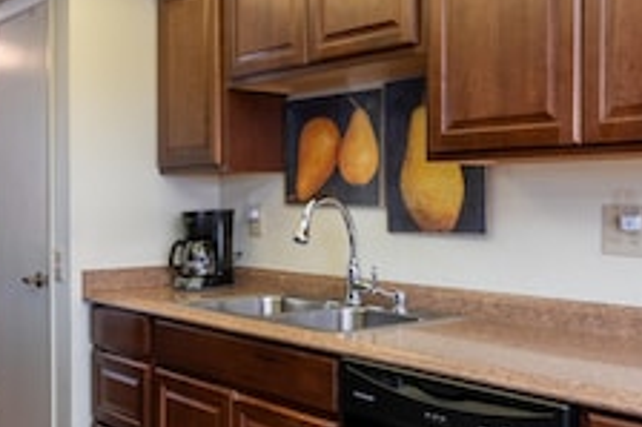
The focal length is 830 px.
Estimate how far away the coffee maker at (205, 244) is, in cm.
335.4
